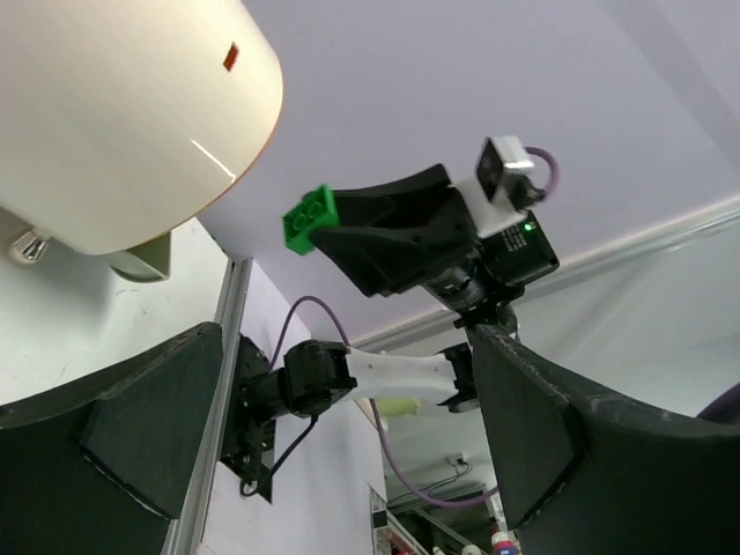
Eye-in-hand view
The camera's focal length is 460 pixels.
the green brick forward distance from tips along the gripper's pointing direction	171 mm.
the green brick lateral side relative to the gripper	Left.
